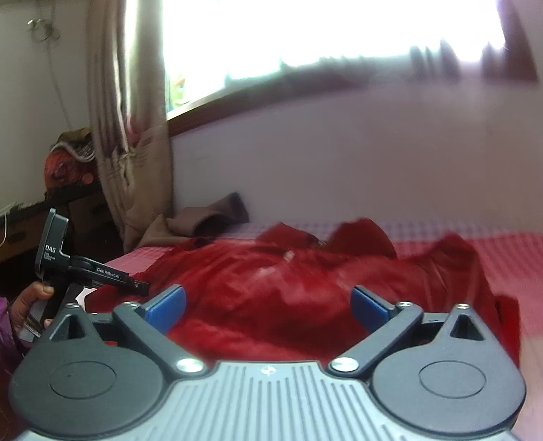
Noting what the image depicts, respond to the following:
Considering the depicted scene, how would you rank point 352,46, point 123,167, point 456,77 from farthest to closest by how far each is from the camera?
point 123,167, point 352,46, point 456,77

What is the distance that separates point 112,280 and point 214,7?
3.113 ft

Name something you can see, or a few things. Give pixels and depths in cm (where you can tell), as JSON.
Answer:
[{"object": "red jacket", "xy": [271, 282], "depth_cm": 20.5}, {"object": "bright window", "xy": [306, 31]}, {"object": "dark cabinet", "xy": [30, 219]}, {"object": "curtain", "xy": [129, 148], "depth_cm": 82.9}]

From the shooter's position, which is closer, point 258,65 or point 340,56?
point 340,56

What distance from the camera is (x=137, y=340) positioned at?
6.4cm

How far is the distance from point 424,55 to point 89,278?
712mm

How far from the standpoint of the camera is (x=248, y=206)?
755 millimetres

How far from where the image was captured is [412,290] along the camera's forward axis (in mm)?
189

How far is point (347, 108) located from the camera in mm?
534

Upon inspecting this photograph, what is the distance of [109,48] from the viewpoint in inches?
27.09

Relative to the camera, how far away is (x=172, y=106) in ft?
2.875

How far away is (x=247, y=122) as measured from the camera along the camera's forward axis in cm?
69.0

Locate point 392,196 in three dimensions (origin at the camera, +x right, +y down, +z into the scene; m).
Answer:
(0.258, -0.052, 0.524)

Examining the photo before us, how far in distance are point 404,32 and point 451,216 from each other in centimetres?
43.1

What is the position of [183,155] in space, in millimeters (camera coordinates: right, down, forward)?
(-301, -224, 863)

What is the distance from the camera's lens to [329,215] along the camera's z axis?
24.39 inches

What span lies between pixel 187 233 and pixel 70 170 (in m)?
0.769
